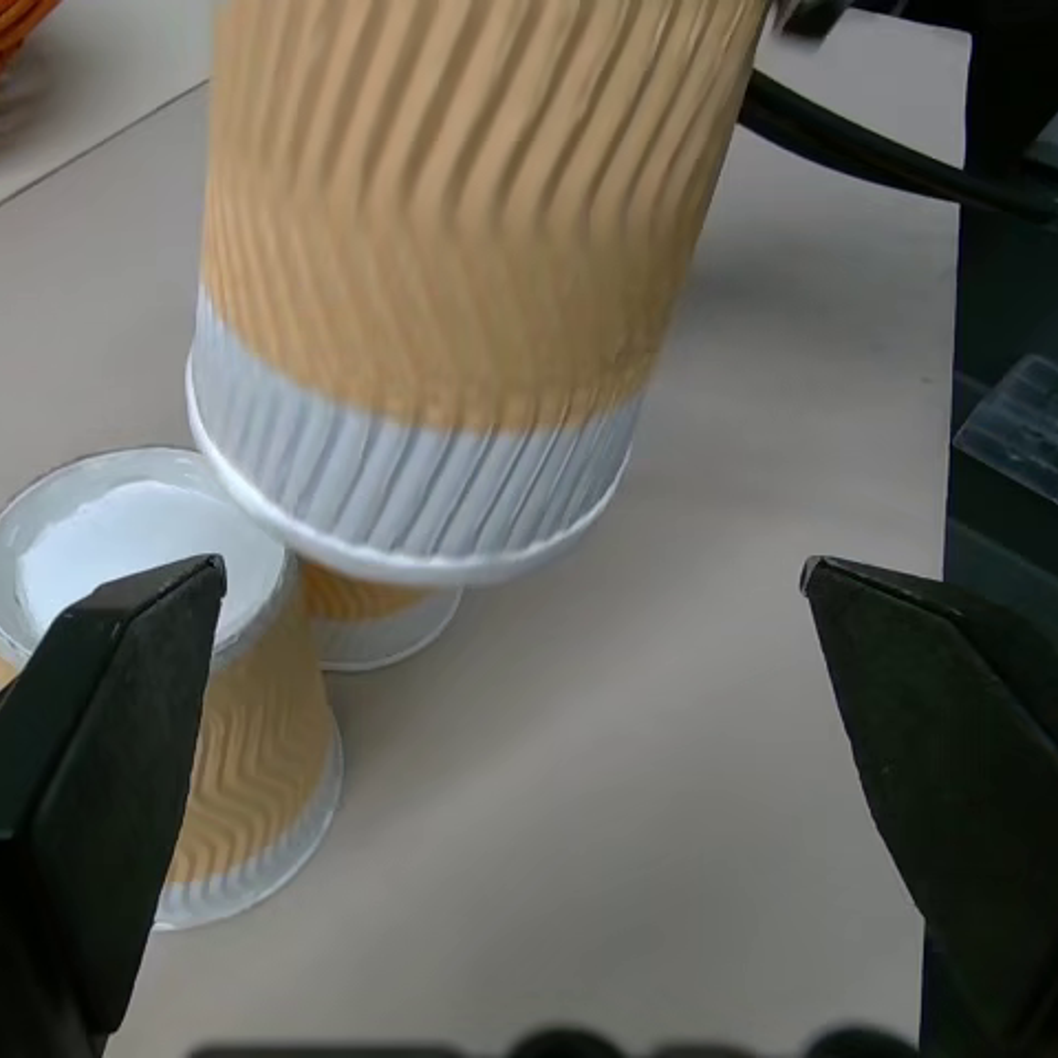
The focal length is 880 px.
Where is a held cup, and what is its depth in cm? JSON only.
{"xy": [461, 263], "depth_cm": 9.9}
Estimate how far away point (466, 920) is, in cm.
18.4
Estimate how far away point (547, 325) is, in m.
0.106
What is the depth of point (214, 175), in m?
0.110
